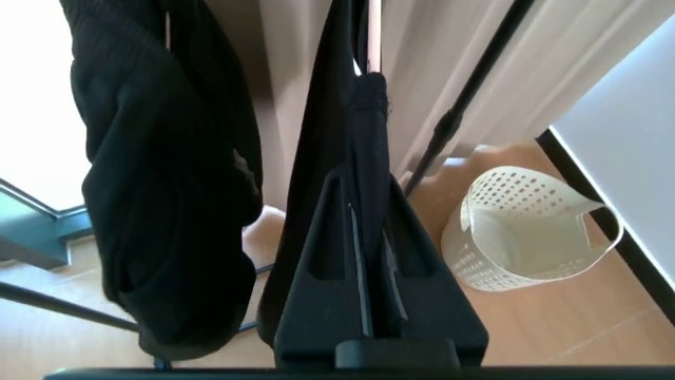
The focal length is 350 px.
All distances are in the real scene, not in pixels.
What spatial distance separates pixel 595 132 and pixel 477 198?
51.3cm

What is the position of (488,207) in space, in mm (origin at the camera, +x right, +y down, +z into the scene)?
(594, 71, 1306)

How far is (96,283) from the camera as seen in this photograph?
1.175 metres

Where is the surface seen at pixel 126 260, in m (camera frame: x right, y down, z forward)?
(-0.133, 0.046, 0.218)

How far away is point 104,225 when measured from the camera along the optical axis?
20.2 cm

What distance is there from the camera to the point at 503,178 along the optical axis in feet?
3.809

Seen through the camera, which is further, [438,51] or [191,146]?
[438,51]

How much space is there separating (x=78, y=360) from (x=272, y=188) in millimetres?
821

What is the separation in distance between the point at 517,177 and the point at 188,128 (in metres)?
1.168

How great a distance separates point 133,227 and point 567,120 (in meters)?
1.597

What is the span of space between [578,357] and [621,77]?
963 mm

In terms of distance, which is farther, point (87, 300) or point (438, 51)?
point (87, 300)

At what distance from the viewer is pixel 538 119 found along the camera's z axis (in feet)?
4.411

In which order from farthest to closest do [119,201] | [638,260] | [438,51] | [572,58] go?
[638,260], [572,58], [438,51], [119,201]

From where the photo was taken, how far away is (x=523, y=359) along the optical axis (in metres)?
1.140

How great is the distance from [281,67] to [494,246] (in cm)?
104.4

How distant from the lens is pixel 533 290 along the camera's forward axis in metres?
1.248

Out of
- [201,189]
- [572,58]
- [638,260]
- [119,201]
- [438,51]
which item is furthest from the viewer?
[638,260]

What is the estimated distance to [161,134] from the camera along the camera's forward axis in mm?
213

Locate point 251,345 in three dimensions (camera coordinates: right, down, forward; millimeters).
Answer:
(-270, 514, 1114)

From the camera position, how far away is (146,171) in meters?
0.209

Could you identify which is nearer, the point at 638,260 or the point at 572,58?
the point at 572,58

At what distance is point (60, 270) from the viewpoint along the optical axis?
3.881 ft
